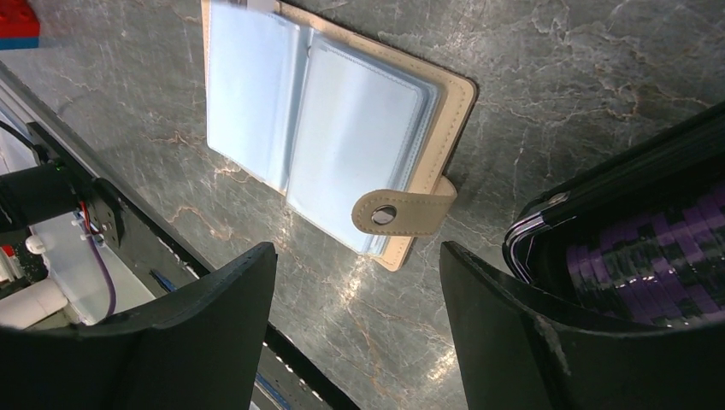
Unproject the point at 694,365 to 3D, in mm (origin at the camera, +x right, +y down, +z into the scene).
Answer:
(37, 17, 40)

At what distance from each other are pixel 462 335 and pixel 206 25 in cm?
20.7

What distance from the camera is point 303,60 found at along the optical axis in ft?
0.584

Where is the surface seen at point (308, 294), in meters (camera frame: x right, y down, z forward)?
(-0.037, 0.062, 0.263)

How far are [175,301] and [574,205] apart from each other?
0.105m

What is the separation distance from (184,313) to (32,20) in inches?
16.96

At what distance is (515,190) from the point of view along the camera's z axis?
14.6cm

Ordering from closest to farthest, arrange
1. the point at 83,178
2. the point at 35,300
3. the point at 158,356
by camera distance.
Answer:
the point at 158,356 → the point at 83,178 → the point at 35,300

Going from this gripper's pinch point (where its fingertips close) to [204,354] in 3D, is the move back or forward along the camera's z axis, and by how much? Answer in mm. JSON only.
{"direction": "back", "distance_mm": 68}

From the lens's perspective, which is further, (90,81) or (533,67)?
(90,81)

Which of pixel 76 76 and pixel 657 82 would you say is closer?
pixel 657 82

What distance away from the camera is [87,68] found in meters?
0.327

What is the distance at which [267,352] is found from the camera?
339mm

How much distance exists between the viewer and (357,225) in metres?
0.139

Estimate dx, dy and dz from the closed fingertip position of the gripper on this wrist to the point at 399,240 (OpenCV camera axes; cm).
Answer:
(2.1, 0.0, 3.6)

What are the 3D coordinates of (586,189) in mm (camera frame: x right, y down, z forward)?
(61, -5, 100)

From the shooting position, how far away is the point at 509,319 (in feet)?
0.265

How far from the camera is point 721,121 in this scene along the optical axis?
8.4 centimetres

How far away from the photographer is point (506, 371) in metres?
0.082

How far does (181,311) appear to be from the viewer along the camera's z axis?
0.078m

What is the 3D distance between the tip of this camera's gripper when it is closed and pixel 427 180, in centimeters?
4.4

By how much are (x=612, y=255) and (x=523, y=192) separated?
5.0 cm

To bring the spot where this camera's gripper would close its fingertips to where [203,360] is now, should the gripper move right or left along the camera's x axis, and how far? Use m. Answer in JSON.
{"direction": "left", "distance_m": 0.033}

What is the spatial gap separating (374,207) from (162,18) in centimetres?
20.6

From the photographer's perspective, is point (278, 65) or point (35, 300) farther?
point (35, 300)

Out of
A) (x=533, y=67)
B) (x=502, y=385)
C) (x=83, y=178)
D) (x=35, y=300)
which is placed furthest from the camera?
(x=35, y=300)

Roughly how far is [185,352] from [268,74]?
151 mm
